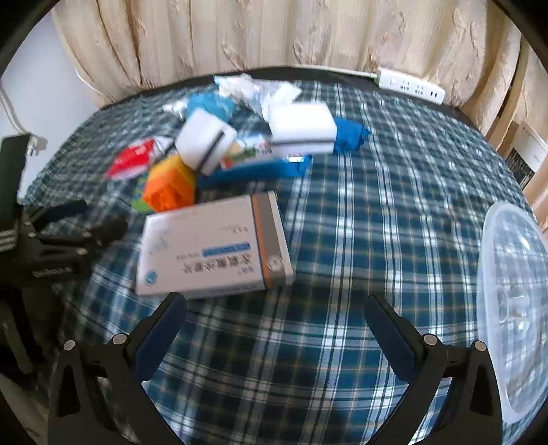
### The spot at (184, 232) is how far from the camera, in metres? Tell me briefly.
From where the picture was taken, the spot at (184, 232) is about 0.130 metres away.

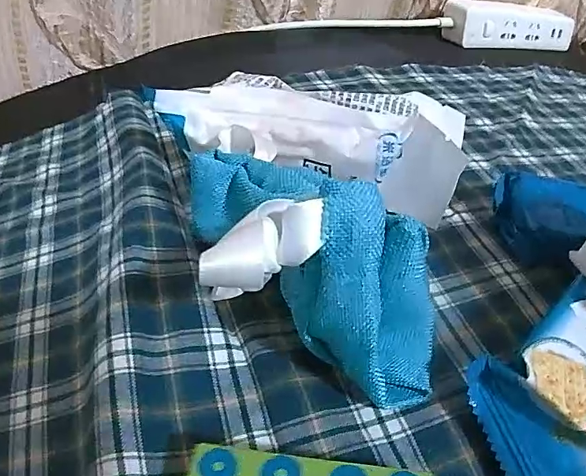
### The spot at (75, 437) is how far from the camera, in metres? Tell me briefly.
From where the picture was taken, the spot at (75, 437) is about 0.123 metres away.

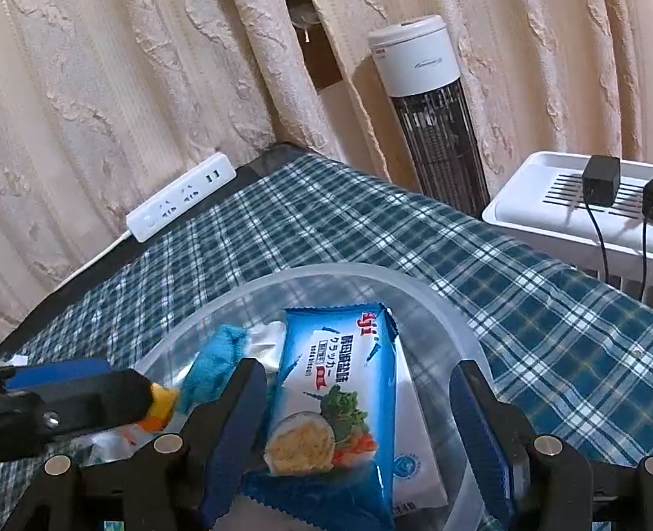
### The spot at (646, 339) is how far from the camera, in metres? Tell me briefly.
From where the picture was taken, the spot at (646, 339) is about 0.135 metres away.

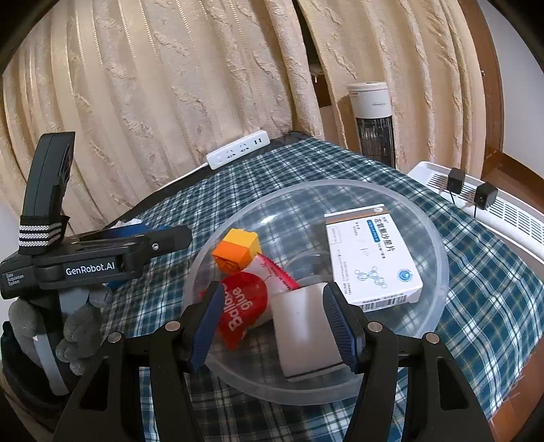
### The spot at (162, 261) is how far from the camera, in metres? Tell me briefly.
From where the picture was taken, the spot at (162, 261) is about 0.281 metres away.

